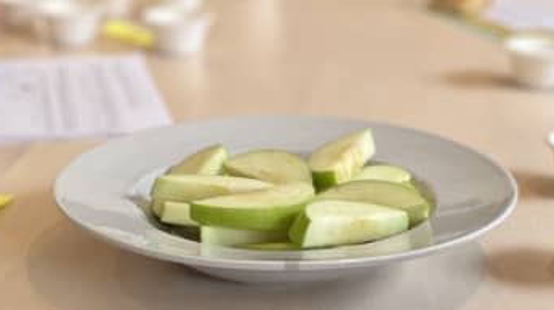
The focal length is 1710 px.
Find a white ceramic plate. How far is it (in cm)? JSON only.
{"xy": [149, 152], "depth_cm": 94.6}
